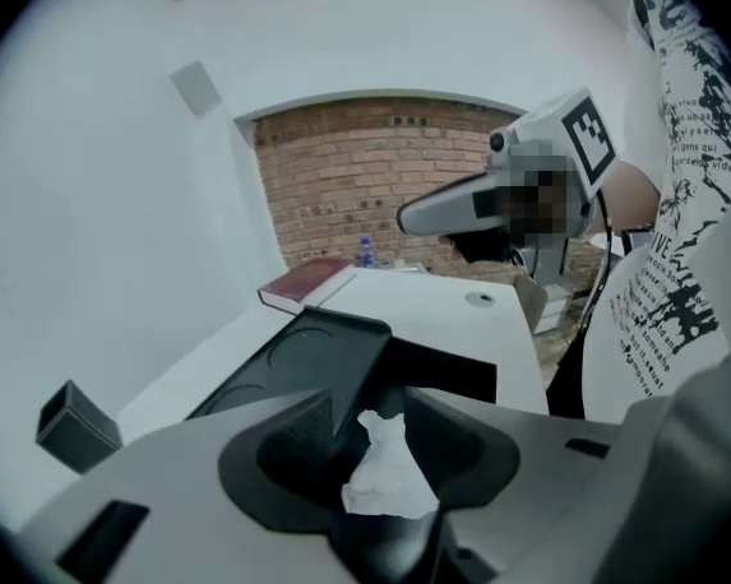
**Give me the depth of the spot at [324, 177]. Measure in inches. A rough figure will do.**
41 inches.

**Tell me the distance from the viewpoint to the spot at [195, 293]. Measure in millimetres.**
672 millimetres.

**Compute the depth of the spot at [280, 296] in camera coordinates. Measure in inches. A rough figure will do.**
17 inches.

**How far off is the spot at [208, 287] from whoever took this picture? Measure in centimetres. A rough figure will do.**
75 centimetres.

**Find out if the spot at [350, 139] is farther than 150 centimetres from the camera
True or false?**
False.

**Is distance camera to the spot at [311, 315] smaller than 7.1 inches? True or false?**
False.

